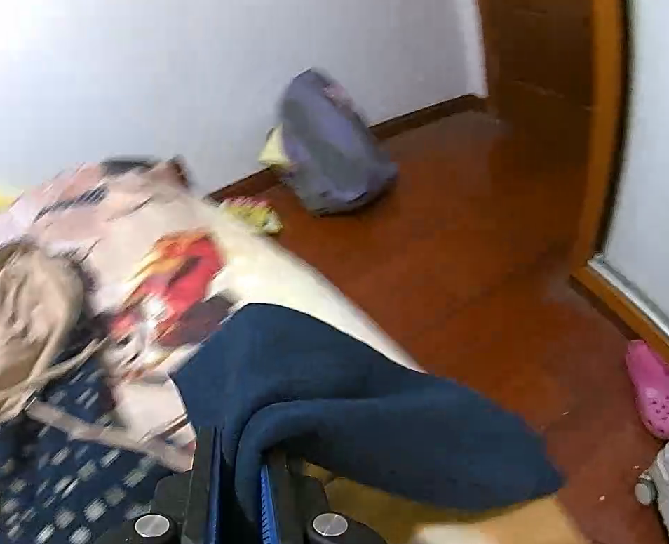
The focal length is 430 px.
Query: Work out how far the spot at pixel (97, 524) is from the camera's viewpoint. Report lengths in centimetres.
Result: ~22.7 centimetres
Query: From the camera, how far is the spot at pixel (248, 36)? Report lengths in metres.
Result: ~1.249 metres
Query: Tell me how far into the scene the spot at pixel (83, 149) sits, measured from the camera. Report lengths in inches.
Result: ~45.4 inches
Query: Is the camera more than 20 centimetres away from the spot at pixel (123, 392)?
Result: yep
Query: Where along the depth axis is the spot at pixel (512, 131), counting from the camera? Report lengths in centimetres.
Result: ~168.0 centimetres
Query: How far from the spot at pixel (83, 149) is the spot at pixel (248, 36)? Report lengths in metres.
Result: ~0.641 metres
